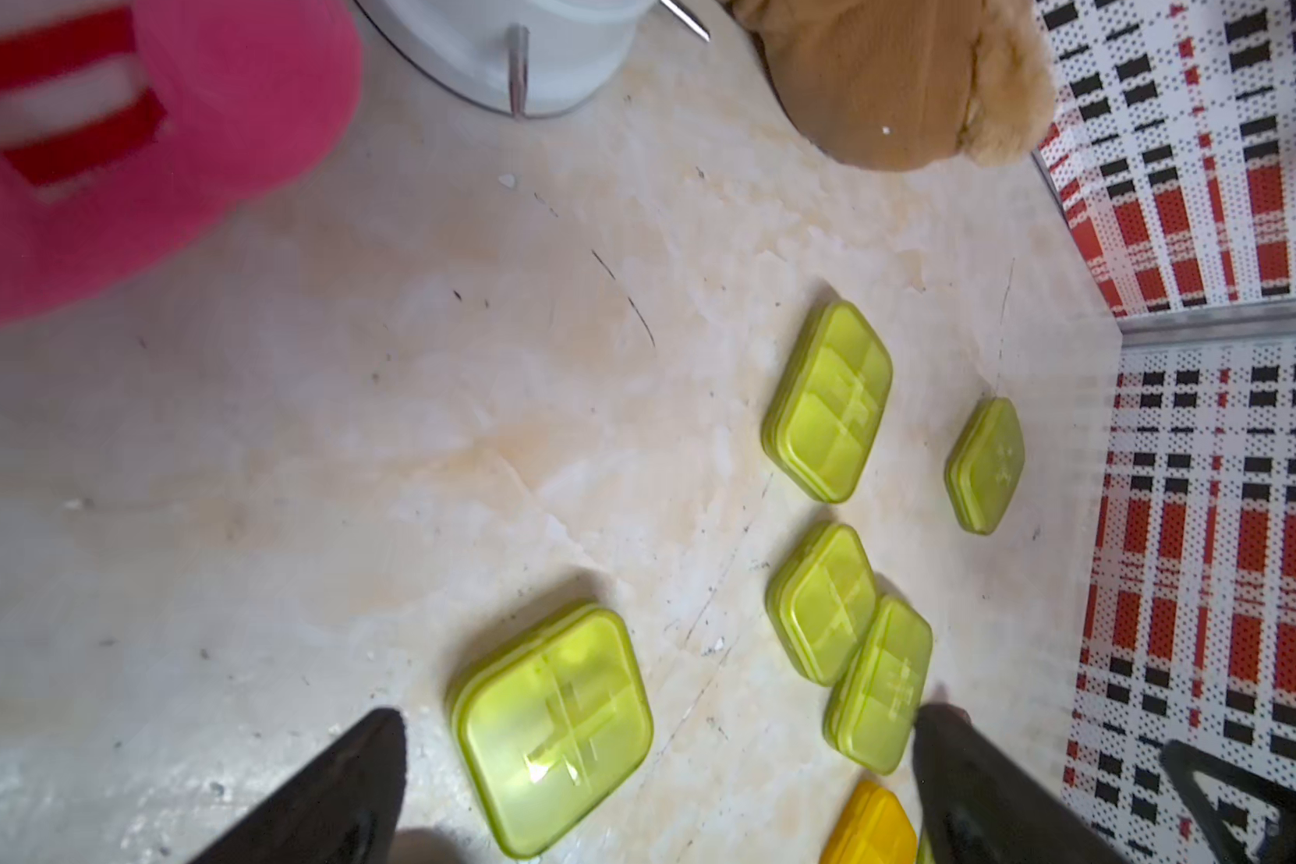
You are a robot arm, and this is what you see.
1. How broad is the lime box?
Probably around 7.2 centimetres.
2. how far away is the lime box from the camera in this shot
Roughly 19.5 centimetres from the viewpoint.
